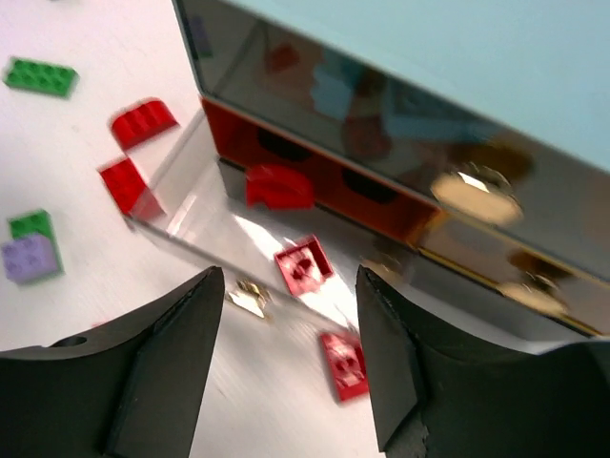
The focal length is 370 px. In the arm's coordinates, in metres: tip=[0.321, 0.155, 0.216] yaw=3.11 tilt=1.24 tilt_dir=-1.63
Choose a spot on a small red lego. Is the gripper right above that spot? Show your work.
Small red lego: pixel (303, 264)
Where the gripper would land: (276, 330)
Gap right in the picture ≈ 0.014 m
Gap up in the picture ≈ 0.032 m
Picture right, in the arm's axes = (cos(yaw), sin(yaw)) = (cos(3.11), sin(3.11)) = (-1.000, 0.032)
Picture up, in the arm's axes = (-sin(yaw), cos(yaw)) = (-0.032, -1.000)
Move = gap right · picture right + gap up · picture up = 0.014 · (-1.000, 0.032) + 0.032 · (-0.032, -1.000) = (-0.015, -0.032) m
New position = tip + move = (0.321, 0.155) + (-0.015, -0.032) = (0.306, 0.123) m
Length of the move = √((-0.015)² + (-0.032)²) = 0.035 m
Lined up (within 0.02 m)? 0.035 ≥ 0.02, so no
